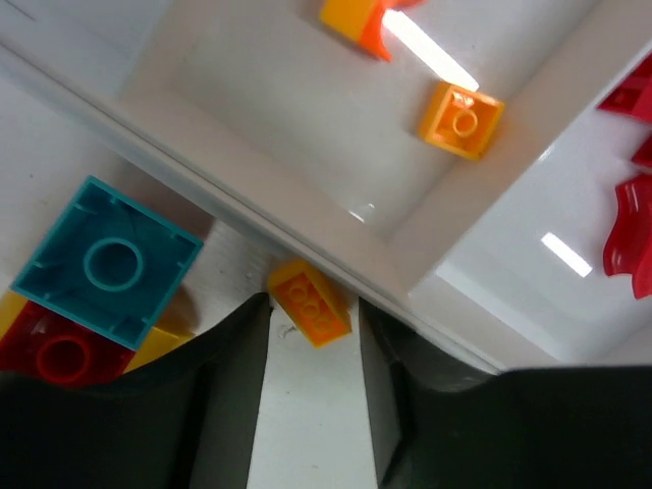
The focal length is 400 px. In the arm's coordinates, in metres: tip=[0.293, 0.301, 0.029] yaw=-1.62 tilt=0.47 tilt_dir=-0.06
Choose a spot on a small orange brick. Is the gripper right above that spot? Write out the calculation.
Small orange brick: pixel (307, 295)
Where the gripper would land: (313, 299)
Gap right in the picture: about -0.002 m
Gap up in the picture: about 0.009 m
Picture right, in the arm's axes = (cos(yaw), sin(yaw)) = (cos(-1.62), sin(-1.62)) = (-0.049, -0.999)
Picture up, in the arm's axes = (-sin(yaw), cos(yaw)) = (0.999, -0.049)
Move = gap right * picture right + gap up * picture up = -0.002 * (-0.049, -0.999) + 0.009 * (0.999, -0.049) = (0.009, 0.002) m
Goal = tip + move = (0.293, 0.301) + (0.009, 0.002) = (0.302, 0.303) m
Distance to move = sqrt(0.009^2 + 0.002^2) = 0.009 m
Lined up (within 0.02 m)? 0.009 < 0.02, so yes
